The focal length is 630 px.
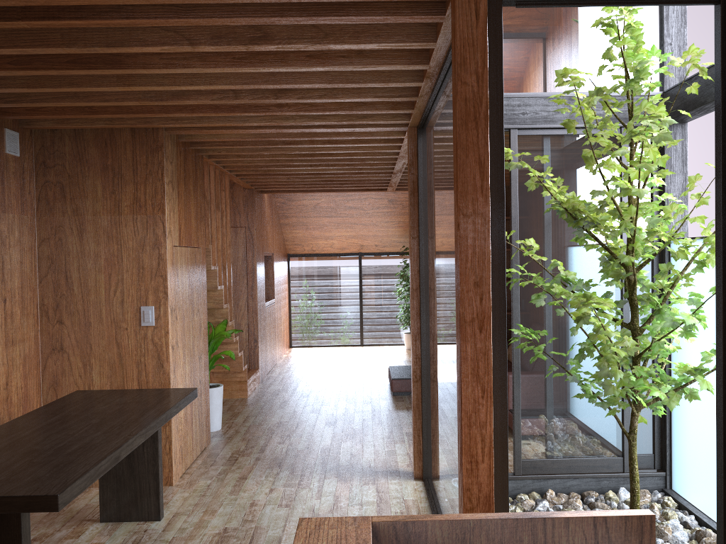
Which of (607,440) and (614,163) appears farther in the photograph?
(607,440)

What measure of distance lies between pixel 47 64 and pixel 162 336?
73.2 inches

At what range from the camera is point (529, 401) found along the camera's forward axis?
413 cm

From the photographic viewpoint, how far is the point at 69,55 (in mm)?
2733

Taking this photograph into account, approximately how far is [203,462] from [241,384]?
2134 mm

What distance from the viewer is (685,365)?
3110 mm

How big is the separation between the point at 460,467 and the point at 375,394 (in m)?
4.73

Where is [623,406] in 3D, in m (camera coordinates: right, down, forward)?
(1.24, 0.65, 3.12)

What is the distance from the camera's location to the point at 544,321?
4124mm

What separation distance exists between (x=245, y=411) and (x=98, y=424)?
3240 mm

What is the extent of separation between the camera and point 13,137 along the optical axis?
12.4 feet

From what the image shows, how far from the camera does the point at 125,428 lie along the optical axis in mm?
2782

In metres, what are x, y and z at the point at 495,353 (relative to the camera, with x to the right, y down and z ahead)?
(0.40, 0.26, 2.05)

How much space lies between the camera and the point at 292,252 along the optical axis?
10.4m

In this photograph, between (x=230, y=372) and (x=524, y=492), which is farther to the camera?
(x=230, y=372)

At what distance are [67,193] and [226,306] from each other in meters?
1.99

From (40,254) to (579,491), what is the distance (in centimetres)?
382

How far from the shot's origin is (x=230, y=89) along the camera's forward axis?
3.30 m

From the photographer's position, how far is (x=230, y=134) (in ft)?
14.2

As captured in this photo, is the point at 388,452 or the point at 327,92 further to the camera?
the point at 388,452

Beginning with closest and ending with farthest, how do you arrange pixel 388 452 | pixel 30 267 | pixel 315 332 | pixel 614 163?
pixel 614 163 < pixel 30 267 < pixel 388 452 < pixel 315 332

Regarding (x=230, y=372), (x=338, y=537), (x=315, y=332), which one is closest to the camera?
(x=338, y=537)

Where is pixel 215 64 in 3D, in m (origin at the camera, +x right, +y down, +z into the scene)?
(-0.69, -0.92, 2.74)
